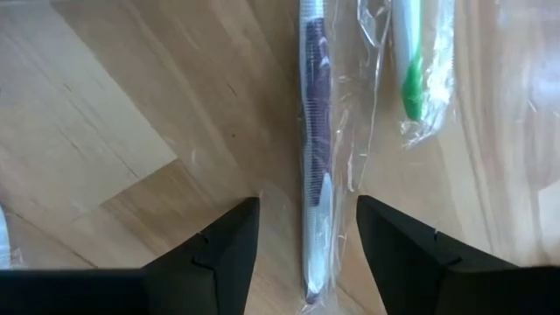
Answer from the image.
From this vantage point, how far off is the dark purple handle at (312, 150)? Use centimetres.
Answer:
roughly 9.1 centimetres
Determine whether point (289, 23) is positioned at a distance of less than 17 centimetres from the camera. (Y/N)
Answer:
Y
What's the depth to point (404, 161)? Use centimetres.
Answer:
roughly 10.6 centimetres
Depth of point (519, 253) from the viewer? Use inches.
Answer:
roughly 5.7 inches
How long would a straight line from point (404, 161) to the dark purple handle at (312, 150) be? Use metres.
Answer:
roughly 0.039 metres
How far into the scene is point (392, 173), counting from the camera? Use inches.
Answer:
roughly 4.2 inches
